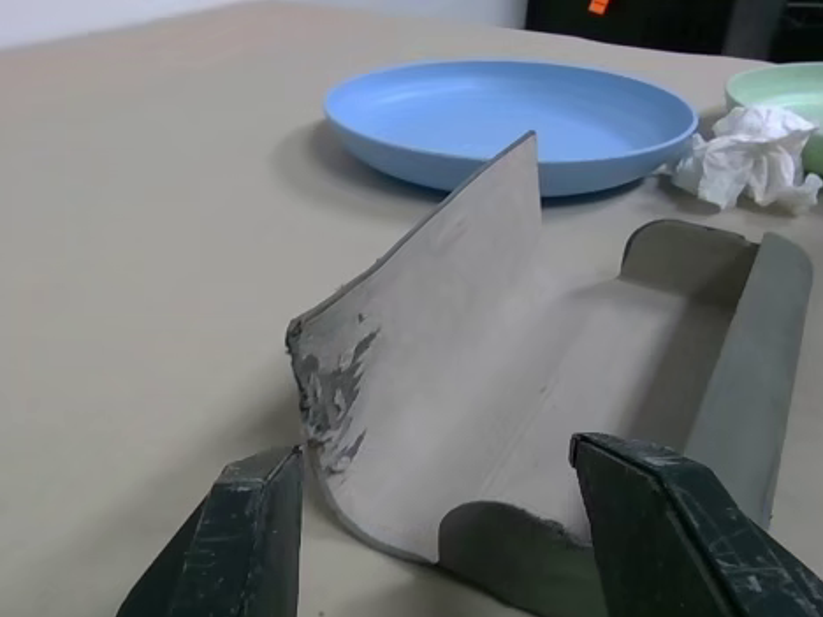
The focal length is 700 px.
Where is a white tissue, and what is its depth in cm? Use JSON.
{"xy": [753, 153], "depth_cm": 29.7}
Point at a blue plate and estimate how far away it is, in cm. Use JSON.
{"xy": [621, 136], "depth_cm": 36.8}
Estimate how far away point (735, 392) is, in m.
0.141
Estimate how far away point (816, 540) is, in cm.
15.9
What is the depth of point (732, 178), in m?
0.301
